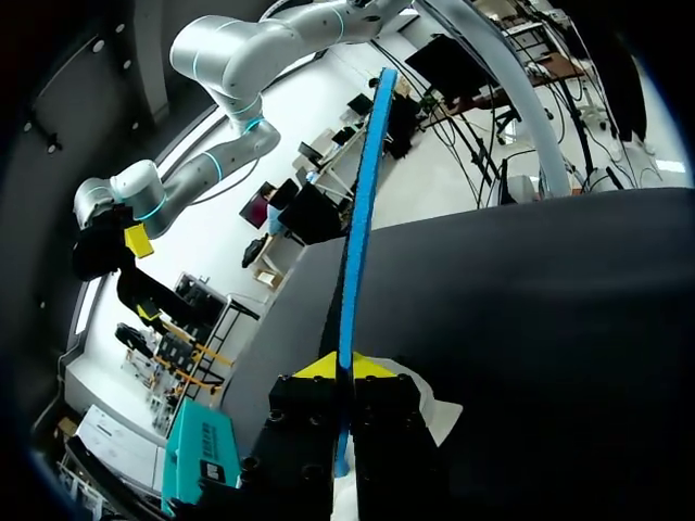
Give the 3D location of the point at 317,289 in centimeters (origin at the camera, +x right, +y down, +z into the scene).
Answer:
(-7.4, 6.1, 60.4)

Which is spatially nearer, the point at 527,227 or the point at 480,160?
the point at 527,227

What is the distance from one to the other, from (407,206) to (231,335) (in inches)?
108.66

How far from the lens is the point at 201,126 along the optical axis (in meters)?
2.16

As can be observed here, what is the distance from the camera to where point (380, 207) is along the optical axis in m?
2.62

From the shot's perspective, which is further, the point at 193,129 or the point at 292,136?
the point at 292,136

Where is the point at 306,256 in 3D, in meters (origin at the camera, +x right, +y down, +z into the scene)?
(-0.148, -0.036, 0.866)

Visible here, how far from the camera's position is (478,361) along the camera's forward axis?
7.52 inches

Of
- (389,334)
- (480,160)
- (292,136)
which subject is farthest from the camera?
(292,136)

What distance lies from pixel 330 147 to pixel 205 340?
132.02 inches

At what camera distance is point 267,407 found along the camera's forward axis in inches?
16.82

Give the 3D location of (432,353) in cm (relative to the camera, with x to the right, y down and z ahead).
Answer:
(10.2, 10.2, 24.2)

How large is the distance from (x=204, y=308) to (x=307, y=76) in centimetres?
414.7

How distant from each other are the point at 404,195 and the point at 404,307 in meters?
2.24

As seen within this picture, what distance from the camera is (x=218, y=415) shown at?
506 mm

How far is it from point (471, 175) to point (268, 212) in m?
2.00

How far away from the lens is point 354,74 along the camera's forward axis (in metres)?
3.50

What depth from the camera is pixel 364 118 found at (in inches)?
135.64

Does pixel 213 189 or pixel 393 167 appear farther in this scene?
pixel 393 167

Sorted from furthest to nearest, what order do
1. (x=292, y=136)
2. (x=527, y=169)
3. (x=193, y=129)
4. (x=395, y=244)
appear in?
1. (x=292, y=136)
2. (x=193, y=129)
3. (x=527, y=169)
4. (x=395, y=244)

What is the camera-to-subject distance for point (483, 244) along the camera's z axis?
0.27 meters

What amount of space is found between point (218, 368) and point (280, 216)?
2.41 m

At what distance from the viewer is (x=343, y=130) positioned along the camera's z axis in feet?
10.29
